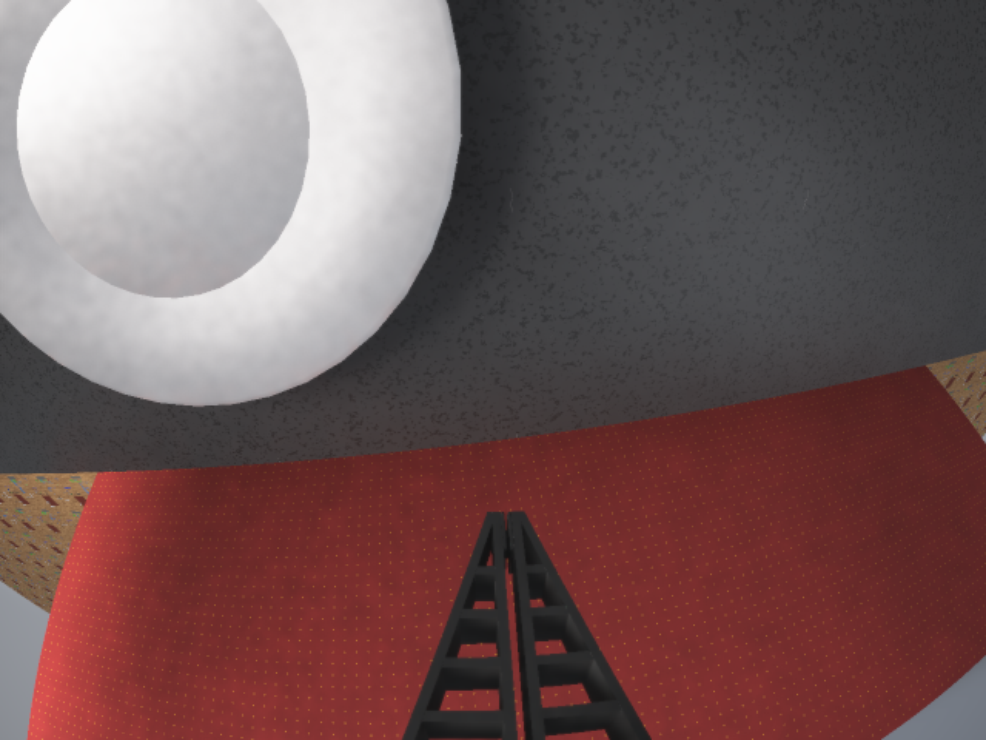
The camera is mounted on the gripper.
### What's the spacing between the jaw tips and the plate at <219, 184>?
6.5 inches

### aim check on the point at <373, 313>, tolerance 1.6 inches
no

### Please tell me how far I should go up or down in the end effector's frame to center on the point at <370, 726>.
15.9 inches down

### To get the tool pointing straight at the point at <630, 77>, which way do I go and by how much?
2.0 inches right, 5.3 inches up

